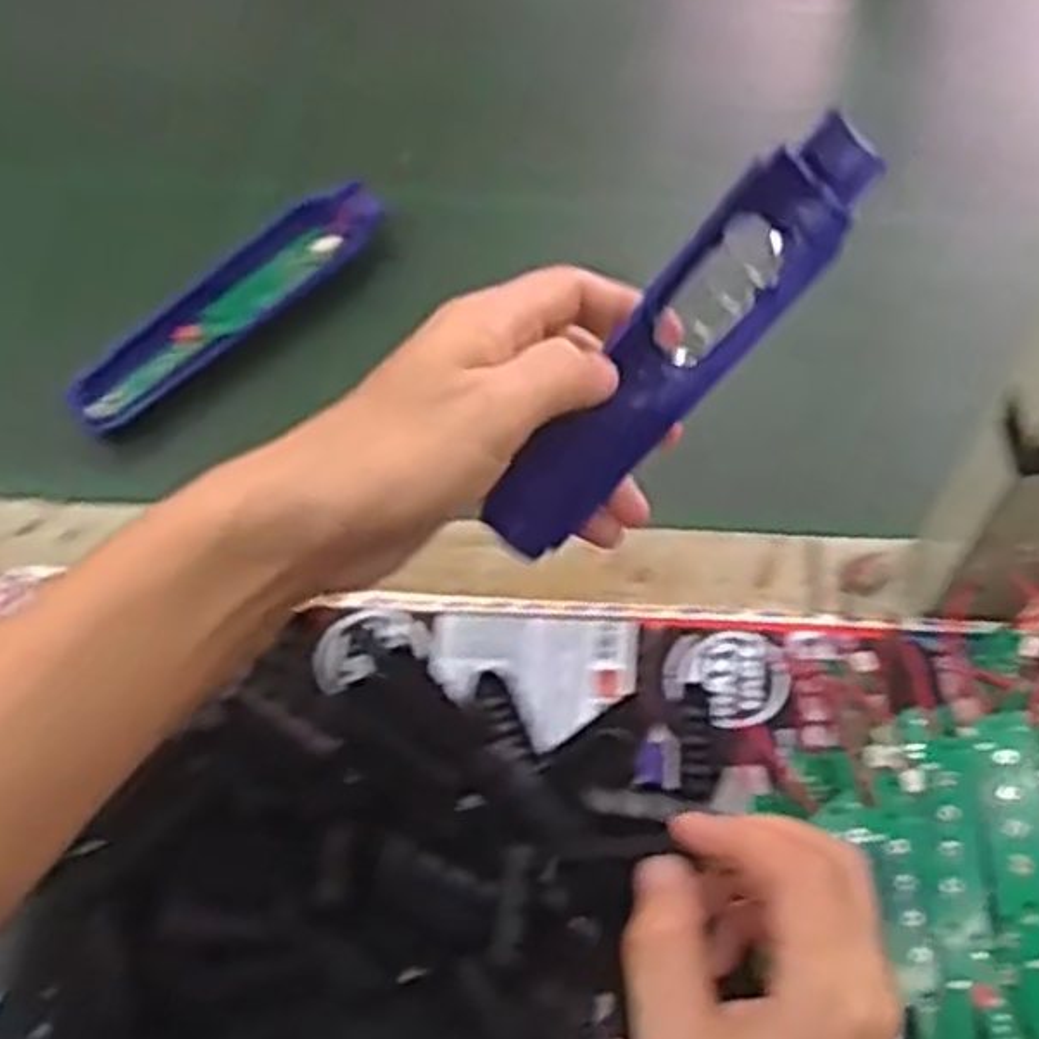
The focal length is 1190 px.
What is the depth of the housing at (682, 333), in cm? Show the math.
Edges: (859, 134), (508, 544)
Physical size ≈ 17.9 cm
Size in pixels = √((859 - 508)² + (544 - 134)²) = 540 px
Distance = focal length × physical size / size in pixels = 1190 × 17.9 / 540 = 39.4 cm
